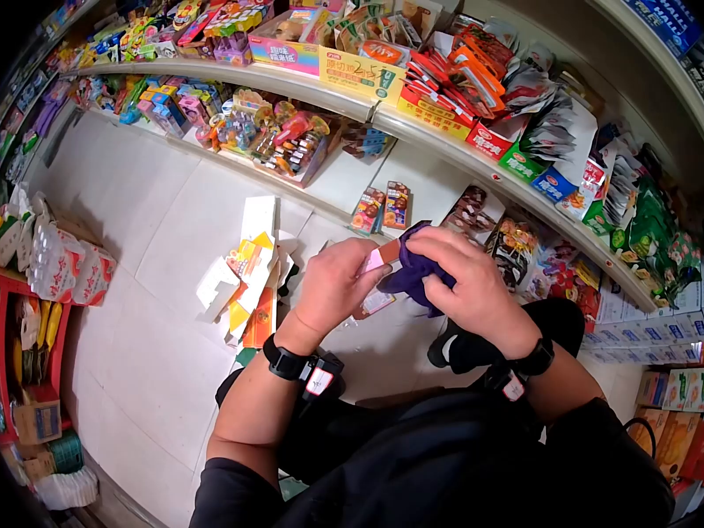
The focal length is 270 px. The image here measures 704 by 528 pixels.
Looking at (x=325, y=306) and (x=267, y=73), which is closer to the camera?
(x=325, y=306)

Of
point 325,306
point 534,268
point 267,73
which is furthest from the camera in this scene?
point 534,268

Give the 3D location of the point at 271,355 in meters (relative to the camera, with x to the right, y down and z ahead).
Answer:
(-0.103, 0.114, 0.317)

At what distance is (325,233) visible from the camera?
972 mm

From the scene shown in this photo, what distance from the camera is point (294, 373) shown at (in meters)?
0.315

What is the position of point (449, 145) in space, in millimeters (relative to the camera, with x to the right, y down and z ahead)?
(167, -209, 422)

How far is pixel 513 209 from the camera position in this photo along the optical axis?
0.757m

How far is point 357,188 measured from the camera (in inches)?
36.60

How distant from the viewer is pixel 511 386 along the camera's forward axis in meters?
0.247

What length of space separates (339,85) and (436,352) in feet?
2.649

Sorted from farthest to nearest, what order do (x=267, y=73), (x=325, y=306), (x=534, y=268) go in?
(x=534, y=268), (x=267, y=73), (x=325, y=306)

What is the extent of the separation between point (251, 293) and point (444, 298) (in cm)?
72.7

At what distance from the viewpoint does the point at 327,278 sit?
0.300 m

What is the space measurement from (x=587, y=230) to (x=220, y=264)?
3.401ft

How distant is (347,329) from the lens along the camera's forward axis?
2.922 feet

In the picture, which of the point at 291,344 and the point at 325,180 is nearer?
the point at 291,344

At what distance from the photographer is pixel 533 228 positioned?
754 millimetres

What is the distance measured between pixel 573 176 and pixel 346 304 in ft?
1.473

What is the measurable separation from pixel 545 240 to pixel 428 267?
81.9 cm

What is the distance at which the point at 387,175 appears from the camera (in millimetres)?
826

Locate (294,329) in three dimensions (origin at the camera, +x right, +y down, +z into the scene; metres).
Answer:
(-0.071, 0.080, 0.322)

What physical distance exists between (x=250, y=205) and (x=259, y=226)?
9.3 centimetres

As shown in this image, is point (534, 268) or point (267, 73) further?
point (534, 268)
